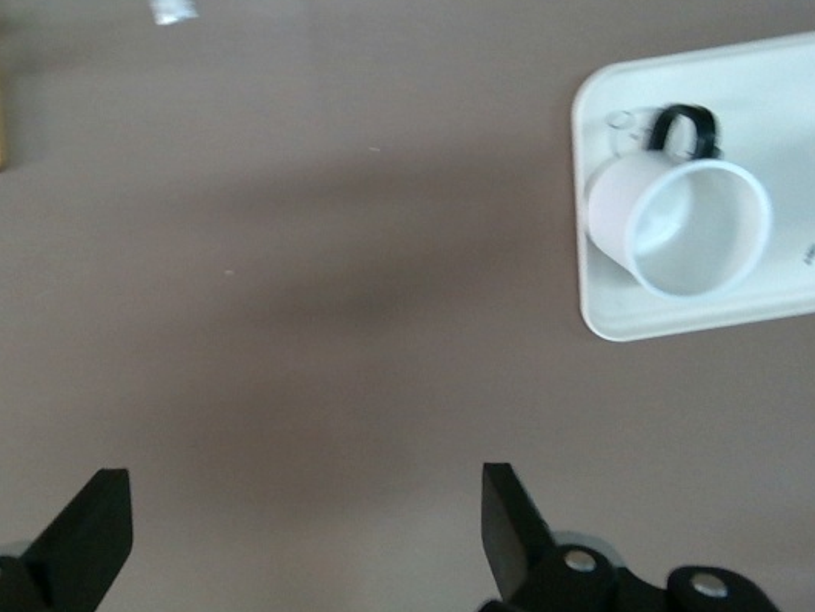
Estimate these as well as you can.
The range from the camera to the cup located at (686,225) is 46.5 centimetres.
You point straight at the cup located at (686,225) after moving 27.6 centimetres to the right and 5.8 centimetres up.
